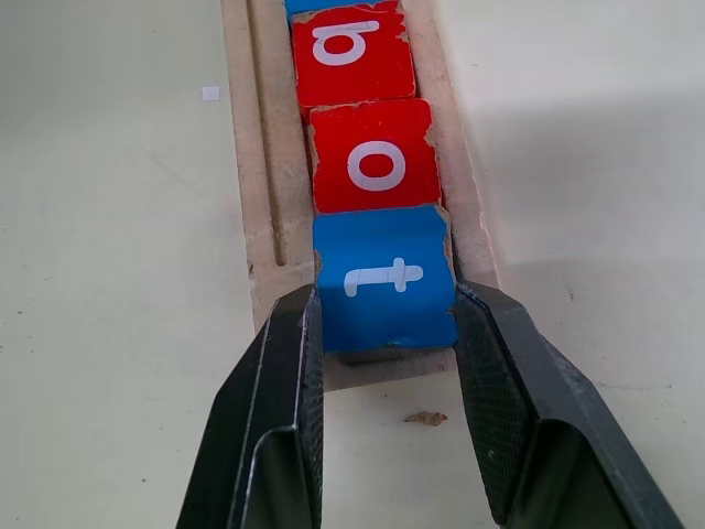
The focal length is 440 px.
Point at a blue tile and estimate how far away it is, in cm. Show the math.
Position in the image: (394, 302)
Edge pixels: (317, 284), (452, 274)
Span in the image = √((452 − 317)² + (284 − 274)²) = 135 px
Real span ≈ 2.9 cm
Depth = focal length × real span ÷ span in the image = 440 × 2.9 ÷ 135 = 9.5 cm
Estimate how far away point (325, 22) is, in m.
0.120
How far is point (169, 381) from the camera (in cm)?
11.1
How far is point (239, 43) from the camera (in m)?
0.127
